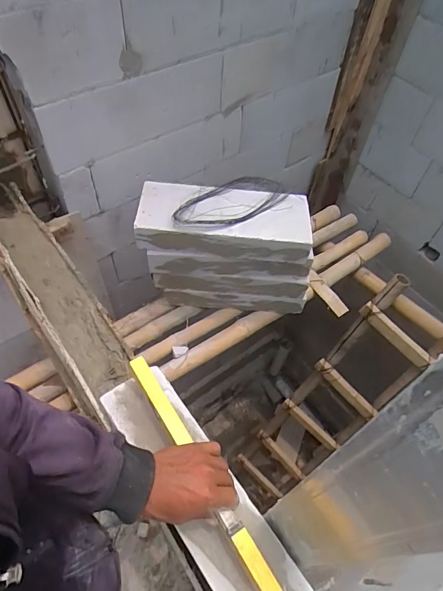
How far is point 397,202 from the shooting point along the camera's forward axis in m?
1.970

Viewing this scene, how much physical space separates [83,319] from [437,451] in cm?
83.2

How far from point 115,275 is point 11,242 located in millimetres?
648

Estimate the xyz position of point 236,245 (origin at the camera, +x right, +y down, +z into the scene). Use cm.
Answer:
(4.6, -15.2, 122.5)

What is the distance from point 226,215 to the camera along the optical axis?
1.204 m

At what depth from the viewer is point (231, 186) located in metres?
1.319

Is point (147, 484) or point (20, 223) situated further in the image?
point (20, 223)

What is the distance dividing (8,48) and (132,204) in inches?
22.51

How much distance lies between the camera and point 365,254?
1.785 meters

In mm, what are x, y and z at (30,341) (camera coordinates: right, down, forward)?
(-741, 177, 1540)

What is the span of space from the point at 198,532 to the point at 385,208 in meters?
1.870

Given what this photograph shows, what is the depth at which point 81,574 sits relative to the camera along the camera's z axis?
1.420 ft

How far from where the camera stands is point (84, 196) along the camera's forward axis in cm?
135.6

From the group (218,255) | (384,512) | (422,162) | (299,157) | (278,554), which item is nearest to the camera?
(384,512)

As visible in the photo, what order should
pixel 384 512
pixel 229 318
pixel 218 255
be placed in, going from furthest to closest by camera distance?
1. pixel 229 318
2. pixel 218 255
3. pixel 384 512

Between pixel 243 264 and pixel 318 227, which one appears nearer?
pixel 243 264

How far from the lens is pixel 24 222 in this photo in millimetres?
1095

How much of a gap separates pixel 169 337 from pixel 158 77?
0.858m

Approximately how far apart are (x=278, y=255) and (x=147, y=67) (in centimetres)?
66.9

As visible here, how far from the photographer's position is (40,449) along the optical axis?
37.2cm

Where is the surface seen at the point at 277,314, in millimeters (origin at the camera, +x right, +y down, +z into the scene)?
(212, 75, 1527)

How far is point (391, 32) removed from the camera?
1.659 metres

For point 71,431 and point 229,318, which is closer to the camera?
point 71,431
